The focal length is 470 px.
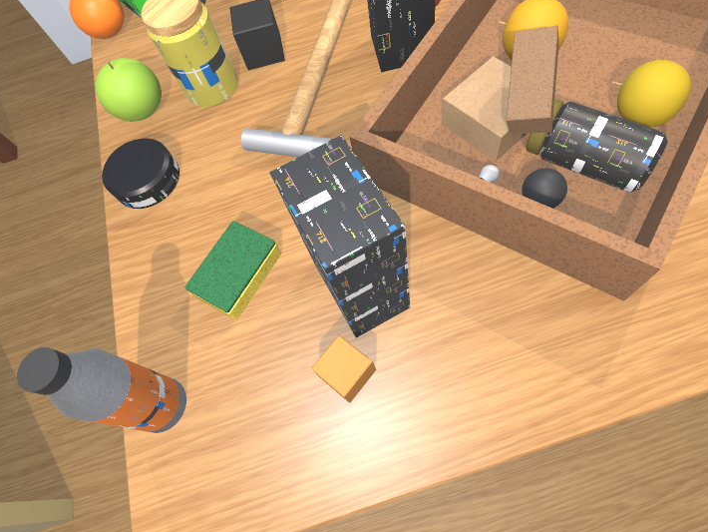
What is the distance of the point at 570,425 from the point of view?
1.348 feet

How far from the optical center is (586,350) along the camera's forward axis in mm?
434

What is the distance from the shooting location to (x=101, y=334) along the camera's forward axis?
1533 mm

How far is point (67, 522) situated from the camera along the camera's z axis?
130.7 centimetres

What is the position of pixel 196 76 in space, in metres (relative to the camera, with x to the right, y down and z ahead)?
(-0.193, -0.232, 0.569)

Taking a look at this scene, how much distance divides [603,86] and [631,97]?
76 millimetres

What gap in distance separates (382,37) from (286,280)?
1.029 feet

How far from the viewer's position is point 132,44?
2.287 feet

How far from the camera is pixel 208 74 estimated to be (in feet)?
1.879

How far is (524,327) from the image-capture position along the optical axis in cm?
45.0

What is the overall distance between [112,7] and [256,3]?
235 mm

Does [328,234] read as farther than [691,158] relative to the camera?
No

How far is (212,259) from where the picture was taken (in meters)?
0.490

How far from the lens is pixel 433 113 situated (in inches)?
22.28

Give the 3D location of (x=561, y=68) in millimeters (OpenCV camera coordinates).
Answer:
(250, -238, 569)

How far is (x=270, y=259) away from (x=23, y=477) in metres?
1.401

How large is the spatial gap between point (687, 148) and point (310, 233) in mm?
382

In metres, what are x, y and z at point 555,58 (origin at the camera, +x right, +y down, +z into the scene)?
(0.193, -0.199, 0.452)

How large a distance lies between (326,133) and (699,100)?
0.420m
